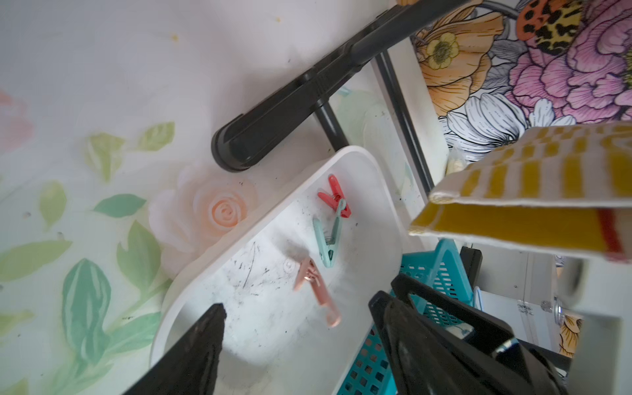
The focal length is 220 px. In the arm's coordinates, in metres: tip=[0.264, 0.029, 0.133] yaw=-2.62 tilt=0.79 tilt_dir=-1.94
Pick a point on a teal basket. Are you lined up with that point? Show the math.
Teal basket: at (435, 268)
Going straight down, the gripper lands at: (219, 252)
Offset right in the image ≈ 0.194 m
Offset up in the image ≈ -0.027 m
Image right, in the arm's axes = (cos(yaw), sin(yaw)) = (cos(-2.62), sin(-2.62)) = (-0.867, -0.498)
Image up, in the arm's axes = (-sin(yaw), cos(yaw)) = (0.498, -0.867)
Move = offset right × image right + offset up × image up = 0.194 × (-0.867, -0.498) + (-0.027) × (0.498, -0.867) = (-0.182, -0.073) m
Goal = tip + move = (0.264, 0.029) + (-0.182, -0.073) = (0.082, -0.044) m
Length of the move = √((-0.182)² + (-0.073)²) = 0.196 m
Lined up (within 0.02 m)? 0.196 ≥ 0.02, so no
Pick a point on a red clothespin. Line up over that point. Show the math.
Red clothespin: at (332, 200)
Going straight down, the gripper lands at: (219, 252)
Offset right in the image ≈ 0.134 m
Offset up in the image ≈ 0.039 m
Image right, in the arm's axes = (cos(yaw), sin(yaw)) = (cos(-2.62), sin(-2.62)) = (-0.867, -0.498)
Image up, in the arm's axes = (-sin(yaw), cos(yaw)) = (0.498, -0.867)
Move = offset right × image right + offset up × image up = 0.134 × (-0.867, -0.498) + 0.039 × (0.498, -0.867) = (-0.097, -0.101) m
Goal = tip + move = (0.264, 0.029) + (-0.097, -0.101) = (0.167, -0.072) m
Length of the move = √((-0.097)² + (-0.101)²) = 0.140 m
Lined up to begin with (within 0.02 m)? 0.140 ≥ 0.02, so no
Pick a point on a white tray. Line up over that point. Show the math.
White tray: at (284, 354)
Going straight down, the gripper lands at: (219, 252)
Offset right in the image ≈ 0.062 m
Offset up in the image ≈ -0.107 m
Image right, in the arm's axes = (cos(yaw), sin(yaw)) = (cos(-2.62), sin(-2.62)) = (-0.867, -0.498)
Image up, in the arm's axes = (-sin(yaw), cos(yaw)) = (0.498, -0.867)
Move = offset right × image right + offset up × image up = 0.062 × (-0.867, -0.498) + (-0.107) × (0.498, -0.867) = (-0.107, 0.062) m
Goal = tip + move = (0.264, 0.029) + (-0.107, 0.062) = (0.157, 0.091) m
Length of the move = √((-0.107)² + 0.062²) = 0.124 m
Lined up to begin with (within 0.02 m)? 0.124 ≥ 0.02, so no
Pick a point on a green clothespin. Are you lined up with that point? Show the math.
Green clothespin: at (328, 243)
Going straight down, the gripper lands at: (219, 252)
Offset right in the image ≈ 0.125 m
Offset up in the image ≈ -0.008 m, ignoring height (the point only appears above the landing spot because of the viewpoint)
Image right, in the arm's axes = (cos(yaw), sin(yaw)) = (cos(-2.62), sin(-2.62)) = (-0.867, -0.498)
Image up, in the arm's axes = (-sin(yaw), cos(yaw)) = (0.498, -0.867)
Move = offset right × image right + offset up × image up = 0.125 × (-0.867, -0.498) + (-0.008) × (0.498, -0.867) = (-0.112, -0.055) m
Goal = tip + move = (0.264, 0.029) + (-0.112, -0.055) = (0.152, -0.026) m
Length of the move = √((-0.112)² + (-0.055)²) = 0.125 m
Lined up (within 0.02 m)? 0.125 ≥ 0.02, so no
